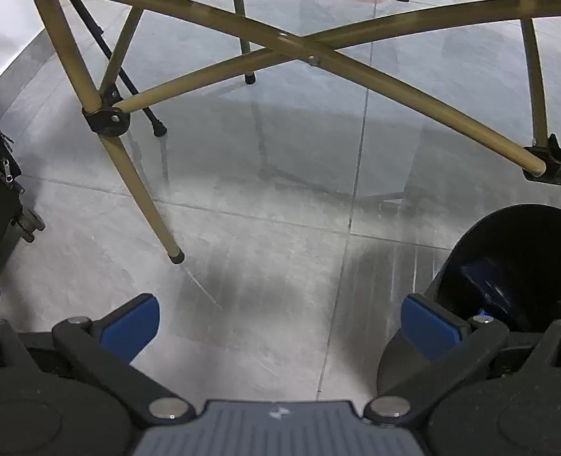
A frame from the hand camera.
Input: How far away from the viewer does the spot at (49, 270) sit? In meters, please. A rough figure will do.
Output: Roughly 0.59m.
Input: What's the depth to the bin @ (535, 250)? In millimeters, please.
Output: The camera is 315mm from the bin @ (535, 250).
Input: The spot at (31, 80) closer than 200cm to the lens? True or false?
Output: True
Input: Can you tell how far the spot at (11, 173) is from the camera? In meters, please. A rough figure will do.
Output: About 0.54m.
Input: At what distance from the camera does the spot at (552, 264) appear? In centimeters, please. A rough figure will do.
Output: That's 31cm.
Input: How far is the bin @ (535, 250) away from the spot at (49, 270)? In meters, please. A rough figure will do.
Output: I get 0.72m.
